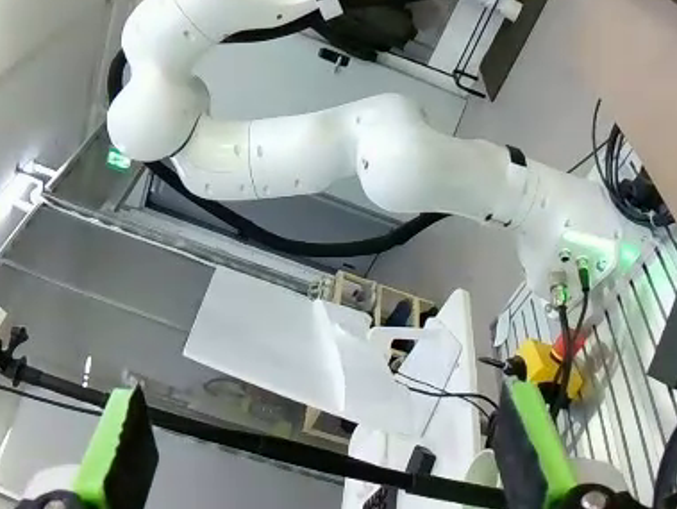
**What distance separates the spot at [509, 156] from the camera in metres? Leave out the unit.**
0.842

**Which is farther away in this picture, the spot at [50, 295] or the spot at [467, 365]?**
spot at [50, 295]

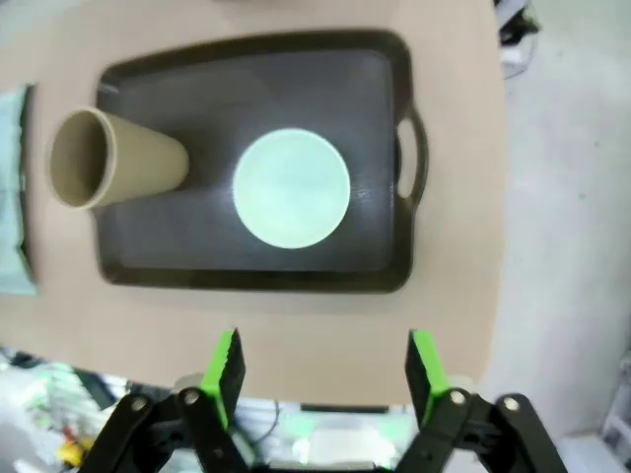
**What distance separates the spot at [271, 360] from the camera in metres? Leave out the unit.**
0.433

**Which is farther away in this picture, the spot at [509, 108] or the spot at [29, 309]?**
spot at [509, 108]

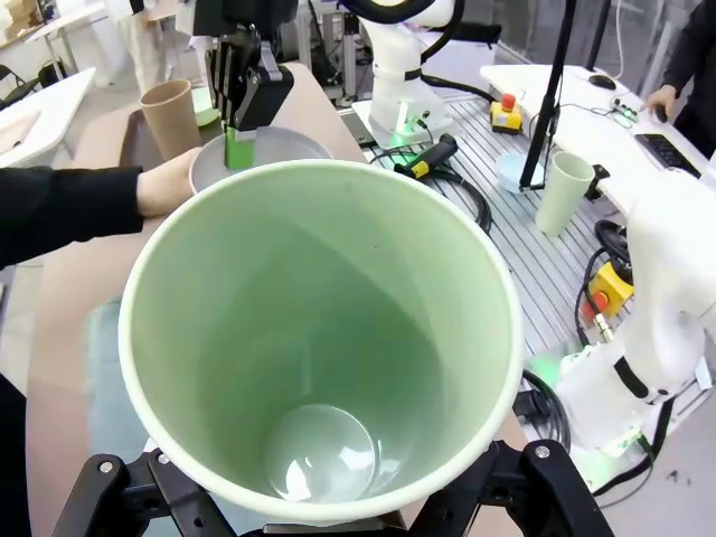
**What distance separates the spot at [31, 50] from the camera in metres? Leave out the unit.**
2.471

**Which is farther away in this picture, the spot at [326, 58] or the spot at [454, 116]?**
spot at [326, 58]

